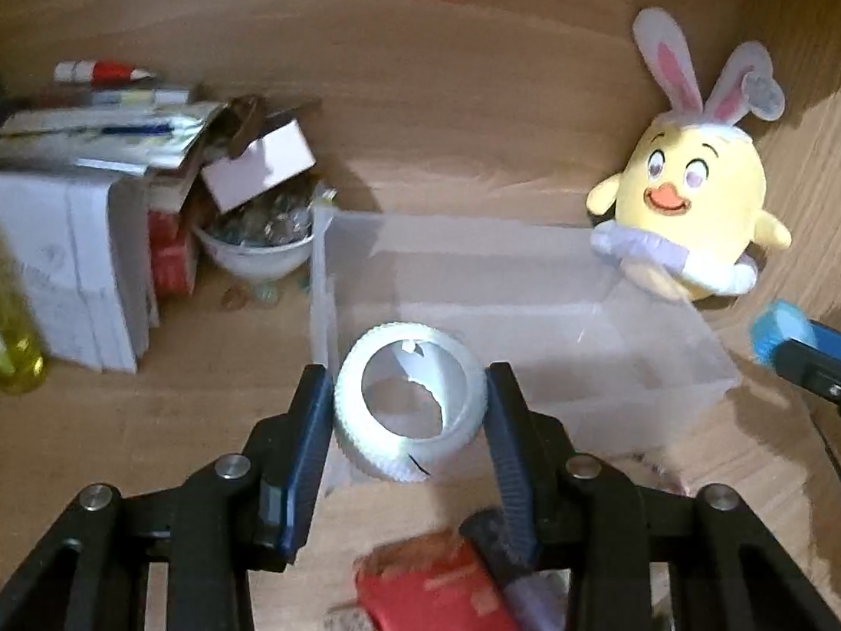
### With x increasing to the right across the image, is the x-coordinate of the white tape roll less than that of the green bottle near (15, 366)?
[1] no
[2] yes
1

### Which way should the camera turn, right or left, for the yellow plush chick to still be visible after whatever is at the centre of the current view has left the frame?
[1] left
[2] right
2

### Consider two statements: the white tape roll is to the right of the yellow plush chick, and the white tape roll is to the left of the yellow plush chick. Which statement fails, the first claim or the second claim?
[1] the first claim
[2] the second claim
1

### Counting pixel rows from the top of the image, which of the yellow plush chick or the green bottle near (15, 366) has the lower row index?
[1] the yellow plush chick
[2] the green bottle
1

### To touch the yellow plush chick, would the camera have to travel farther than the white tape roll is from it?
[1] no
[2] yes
2

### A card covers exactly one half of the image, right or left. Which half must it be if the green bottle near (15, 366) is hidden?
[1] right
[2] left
2

